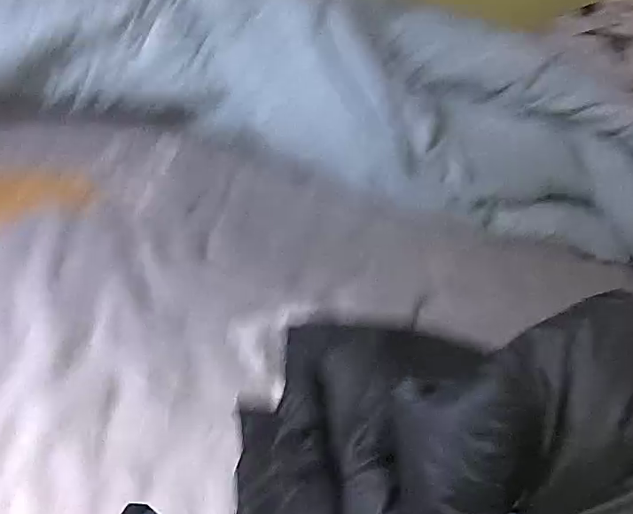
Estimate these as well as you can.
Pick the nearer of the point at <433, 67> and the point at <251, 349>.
The point at <251, 349> is closer.
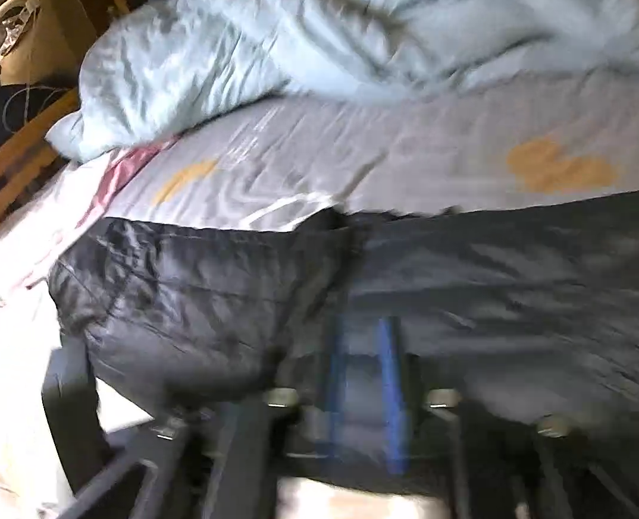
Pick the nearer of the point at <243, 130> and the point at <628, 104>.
The point at <628, 104> is closer.
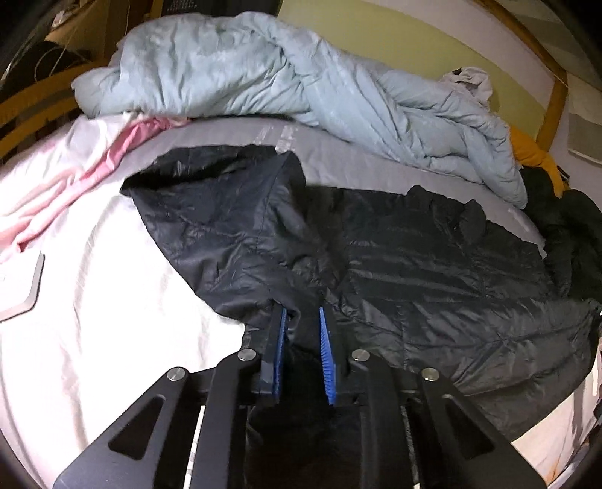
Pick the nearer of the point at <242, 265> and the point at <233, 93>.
The point at <242, 265> is closer.
